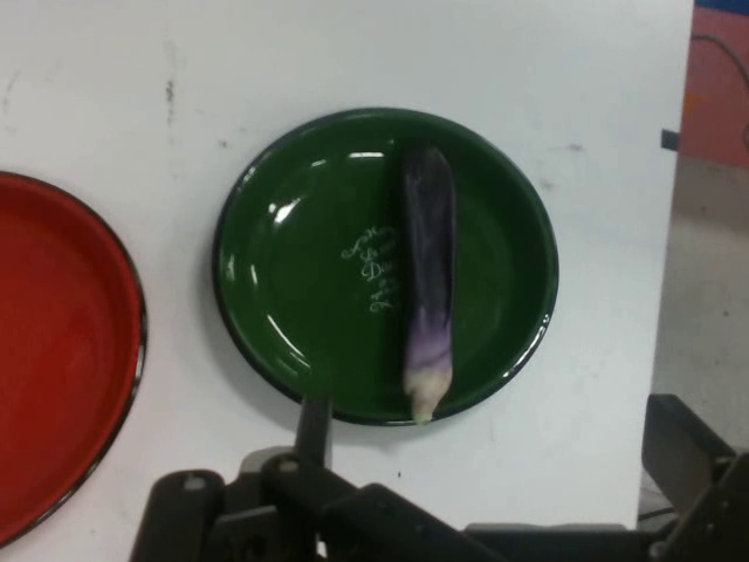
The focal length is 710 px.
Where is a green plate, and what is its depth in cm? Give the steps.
Pixel: (235, 282)
Edges: (213, 266), (557, 266)
Size in the image = 557 - 213 = 344 px
True size ≈ 21.6 cm
Depth = focal length × true size / size in the image = 710 × 21.6 / 344 = 44.6 cm
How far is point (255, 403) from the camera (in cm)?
42.9
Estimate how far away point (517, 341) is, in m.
0.436
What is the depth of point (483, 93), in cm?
52.7
